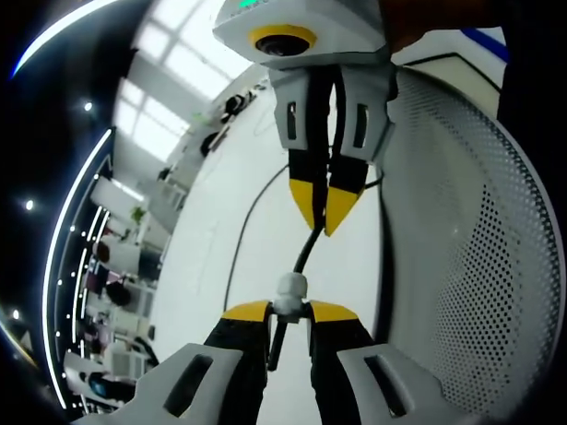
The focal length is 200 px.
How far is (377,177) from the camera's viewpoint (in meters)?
0.340

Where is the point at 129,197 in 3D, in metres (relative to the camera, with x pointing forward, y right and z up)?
(4.408, -4.524, 0.436)

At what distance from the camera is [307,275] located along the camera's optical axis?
0.350 meters

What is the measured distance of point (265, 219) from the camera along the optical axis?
1.682ft

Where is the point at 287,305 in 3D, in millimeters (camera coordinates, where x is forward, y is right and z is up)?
(104, 2, -54)

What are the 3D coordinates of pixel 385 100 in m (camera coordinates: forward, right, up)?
(0.081, 0.054, 0.060)

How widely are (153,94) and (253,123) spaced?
274.8 centimetres

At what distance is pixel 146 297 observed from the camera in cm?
198.9

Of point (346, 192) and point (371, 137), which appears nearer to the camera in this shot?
point (371, 137)

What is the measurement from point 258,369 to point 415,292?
255 mm

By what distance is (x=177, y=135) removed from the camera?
3.077m

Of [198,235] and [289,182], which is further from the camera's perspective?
[198,235]

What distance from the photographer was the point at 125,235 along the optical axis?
16.339 ft

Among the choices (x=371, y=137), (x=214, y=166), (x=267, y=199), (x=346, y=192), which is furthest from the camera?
(x=214, y=166)

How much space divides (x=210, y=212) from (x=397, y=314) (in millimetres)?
767

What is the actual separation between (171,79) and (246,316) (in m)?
3.208

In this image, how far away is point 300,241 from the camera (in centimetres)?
40.2

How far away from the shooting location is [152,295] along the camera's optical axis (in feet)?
6.787

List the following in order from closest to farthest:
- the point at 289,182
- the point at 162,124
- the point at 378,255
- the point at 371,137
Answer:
the point at 371,137, the point at 289,182, the point at 378,255, the point at 162,124

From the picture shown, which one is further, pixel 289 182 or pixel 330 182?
pixel 289 182

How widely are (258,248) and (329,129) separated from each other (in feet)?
1.246

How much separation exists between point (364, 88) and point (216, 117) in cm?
217.6

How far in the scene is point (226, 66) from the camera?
73.55 inches
